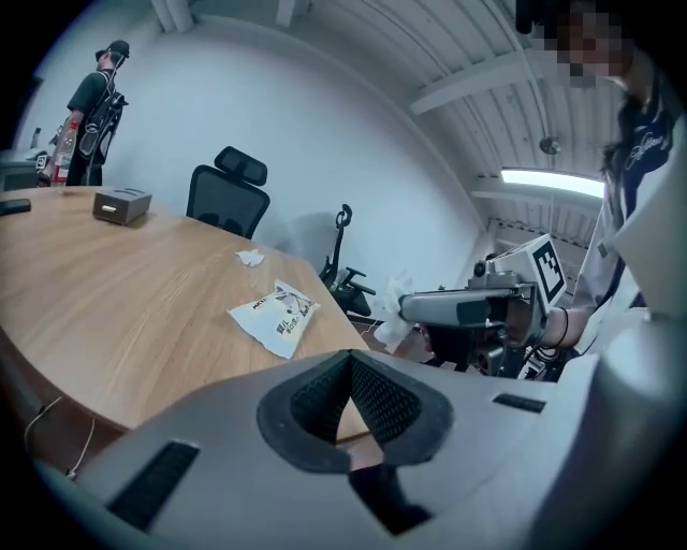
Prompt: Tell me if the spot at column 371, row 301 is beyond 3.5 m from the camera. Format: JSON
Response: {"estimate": false}

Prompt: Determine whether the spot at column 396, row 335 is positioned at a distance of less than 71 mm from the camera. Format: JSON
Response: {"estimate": false}

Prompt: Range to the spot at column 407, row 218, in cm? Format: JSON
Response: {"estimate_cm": 202.3}

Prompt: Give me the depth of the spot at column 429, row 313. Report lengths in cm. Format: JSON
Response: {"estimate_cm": 12.8}

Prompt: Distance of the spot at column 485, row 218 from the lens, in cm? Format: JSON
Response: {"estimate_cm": 274.0}

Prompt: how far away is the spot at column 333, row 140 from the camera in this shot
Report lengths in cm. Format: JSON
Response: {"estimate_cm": 135.5}

